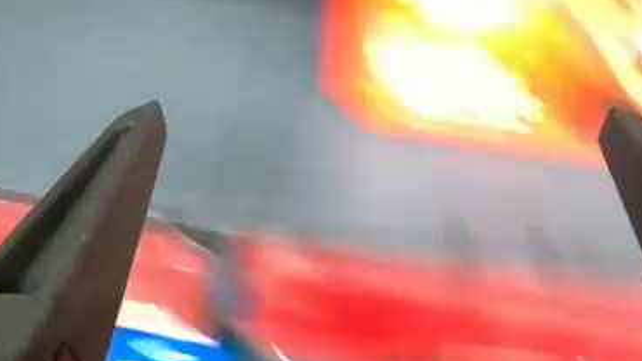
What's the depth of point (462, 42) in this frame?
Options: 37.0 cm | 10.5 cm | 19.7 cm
19.7 cm
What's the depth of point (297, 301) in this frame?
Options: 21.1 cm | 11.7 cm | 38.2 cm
21.1 cm
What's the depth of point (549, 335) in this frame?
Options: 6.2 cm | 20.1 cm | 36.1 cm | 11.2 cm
20.1 cm
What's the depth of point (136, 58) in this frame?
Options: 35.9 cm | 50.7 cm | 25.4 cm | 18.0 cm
25.4 cm
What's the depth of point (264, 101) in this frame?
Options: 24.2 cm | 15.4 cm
24.2 cm
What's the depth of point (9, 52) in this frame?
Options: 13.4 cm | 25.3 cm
25.3 cm
